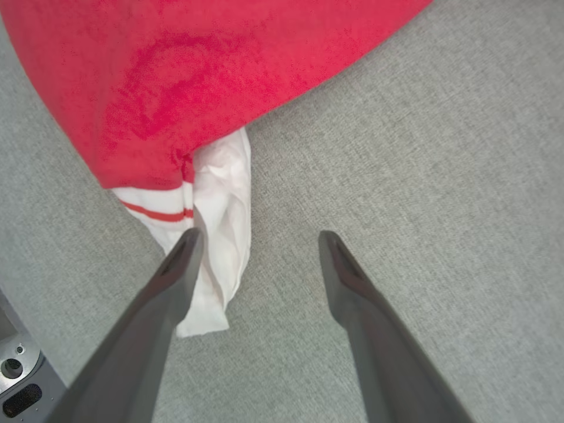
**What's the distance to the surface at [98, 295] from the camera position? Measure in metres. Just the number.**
0.140

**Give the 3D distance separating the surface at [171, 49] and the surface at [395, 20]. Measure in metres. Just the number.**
0.107

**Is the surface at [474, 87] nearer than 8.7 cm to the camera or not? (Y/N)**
N

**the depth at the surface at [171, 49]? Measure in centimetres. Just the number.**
12.2

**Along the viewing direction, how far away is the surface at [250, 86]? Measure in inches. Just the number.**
5.1

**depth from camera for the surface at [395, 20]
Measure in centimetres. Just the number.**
14.3

